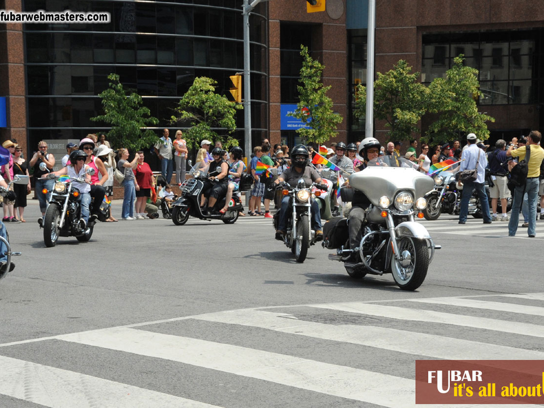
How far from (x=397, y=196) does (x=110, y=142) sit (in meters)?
25.8

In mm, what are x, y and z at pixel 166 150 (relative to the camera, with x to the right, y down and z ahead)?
(-3890, -1963, 29236)

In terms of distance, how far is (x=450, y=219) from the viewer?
20.0m

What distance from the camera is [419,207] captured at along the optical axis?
9.01m

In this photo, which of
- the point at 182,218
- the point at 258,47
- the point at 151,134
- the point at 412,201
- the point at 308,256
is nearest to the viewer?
the point at 412,201

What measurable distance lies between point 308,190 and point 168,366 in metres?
6.53

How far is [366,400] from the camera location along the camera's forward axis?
465 cm

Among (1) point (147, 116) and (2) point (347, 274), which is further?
(1) point (147, 116)

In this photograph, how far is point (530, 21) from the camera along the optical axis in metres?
45.9

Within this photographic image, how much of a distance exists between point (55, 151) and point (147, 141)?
567 cm

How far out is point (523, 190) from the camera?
1508 centimetres

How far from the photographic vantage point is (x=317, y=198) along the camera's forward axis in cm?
1251

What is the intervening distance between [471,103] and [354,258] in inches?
1407

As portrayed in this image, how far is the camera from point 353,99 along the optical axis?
49717 millimetres

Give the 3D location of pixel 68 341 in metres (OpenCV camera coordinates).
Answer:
(-1.61, 1.09, 6.27)

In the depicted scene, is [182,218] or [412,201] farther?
[182,218]

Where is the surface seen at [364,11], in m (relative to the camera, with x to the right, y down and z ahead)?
(5.50, -11.42, 47.19)

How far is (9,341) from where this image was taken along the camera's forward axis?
633 centimetres

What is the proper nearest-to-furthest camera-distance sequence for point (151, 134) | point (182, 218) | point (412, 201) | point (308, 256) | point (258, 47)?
point (412, 201)
point (308, 256)
point (182, 218)
point (151, 134)
point (258, 47)

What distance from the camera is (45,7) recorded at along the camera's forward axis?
35.6 m

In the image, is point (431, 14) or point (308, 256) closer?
point (308, 256)

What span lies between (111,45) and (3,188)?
29316 millimetres

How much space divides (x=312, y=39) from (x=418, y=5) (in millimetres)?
6508
